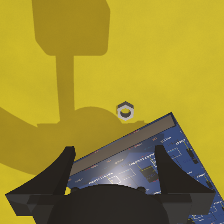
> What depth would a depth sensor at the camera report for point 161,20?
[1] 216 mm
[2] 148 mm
2
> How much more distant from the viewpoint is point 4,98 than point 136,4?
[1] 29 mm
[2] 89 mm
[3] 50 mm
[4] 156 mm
3
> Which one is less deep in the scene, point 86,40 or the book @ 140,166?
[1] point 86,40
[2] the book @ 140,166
1
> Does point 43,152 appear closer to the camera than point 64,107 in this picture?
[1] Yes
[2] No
2
